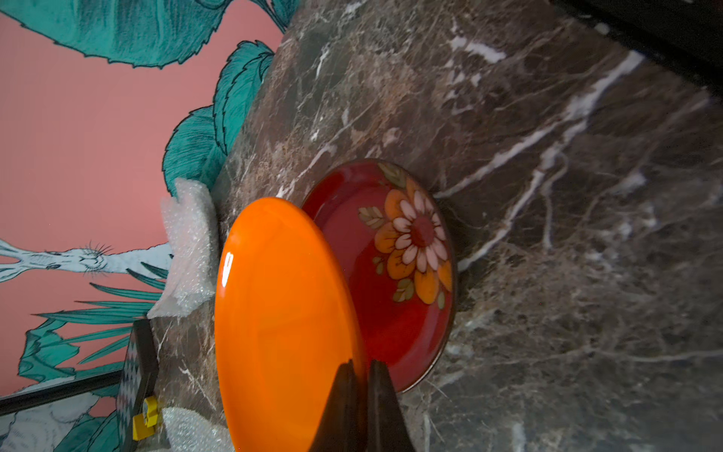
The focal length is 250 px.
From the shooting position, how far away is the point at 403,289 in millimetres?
170

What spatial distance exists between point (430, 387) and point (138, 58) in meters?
0.428

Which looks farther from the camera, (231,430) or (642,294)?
(231,430)

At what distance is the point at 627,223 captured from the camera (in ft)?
0.364

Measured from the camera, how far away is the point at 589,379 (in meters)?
0.116

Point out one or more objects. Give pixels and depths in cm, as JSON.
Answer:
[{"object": "dark red flowered plate", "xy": [406, 242], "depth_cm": 17.1}, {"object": "bright orange dinner plate", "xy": [282, 313], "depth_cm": 15.6}]

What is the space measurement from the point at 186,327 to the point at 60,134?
31.1 cm

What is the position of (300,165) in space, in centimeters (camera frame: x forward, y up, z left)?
(26.6, 6.4, 6.0)

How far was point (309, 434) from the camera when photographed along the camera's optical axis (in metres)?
0.140

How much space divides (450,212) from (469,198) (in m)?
0.014

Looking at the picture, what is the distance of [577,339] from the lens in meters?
0.119

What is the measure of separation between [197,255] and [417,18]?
362 mm

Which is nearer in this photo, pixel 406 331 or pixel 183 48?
pixel 406 331

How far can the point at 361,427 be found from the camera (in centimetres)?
7.3

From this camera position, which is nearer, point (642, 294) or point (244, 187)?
point (642, 294)

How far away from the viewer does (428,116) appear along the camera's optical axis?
0.576ft

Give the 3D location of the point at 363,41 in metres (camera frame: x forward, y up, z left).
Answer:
(0.218, 0.153, -0.005)

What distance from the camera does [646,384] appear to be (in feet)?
0.344
